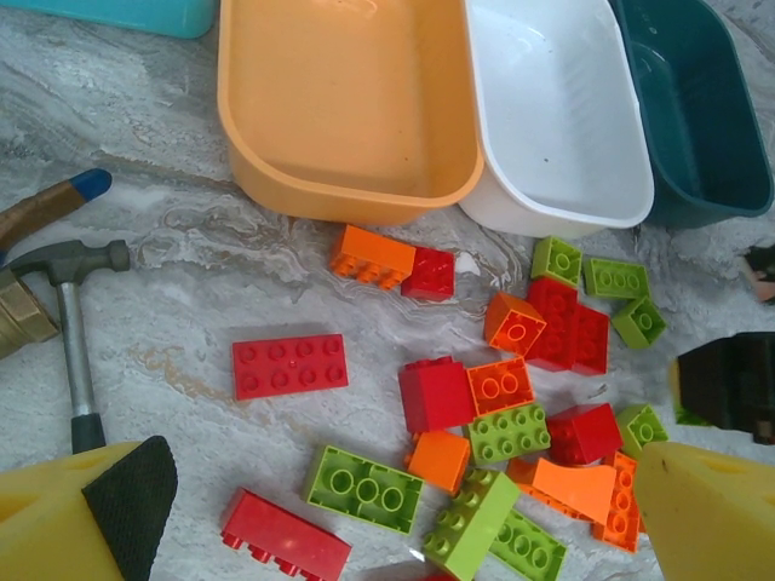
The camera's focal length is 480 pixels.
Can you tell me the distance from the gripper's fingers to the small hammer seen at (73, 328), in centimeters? Roughly 22.0 cm.
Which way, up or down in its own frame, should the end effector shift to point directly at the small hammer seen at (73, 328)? Down.
